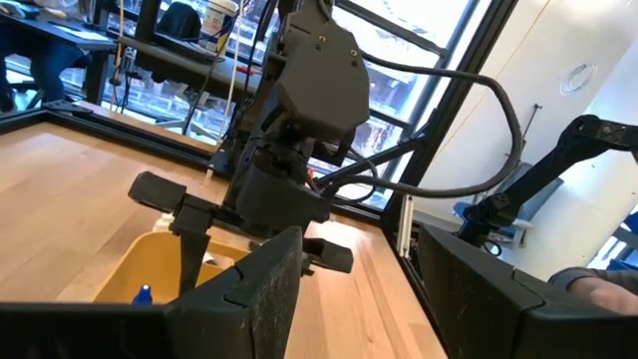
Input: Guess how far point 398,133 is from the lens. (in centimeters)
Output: roughly 336.3 cm
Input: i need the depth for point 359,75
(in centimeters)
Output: roughly 22.6 cm
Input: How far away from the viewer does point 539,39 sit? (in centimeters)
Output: roughly 245.7 cm
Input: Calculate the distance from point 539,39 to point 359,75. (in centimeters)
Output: roughly 296.1 cm
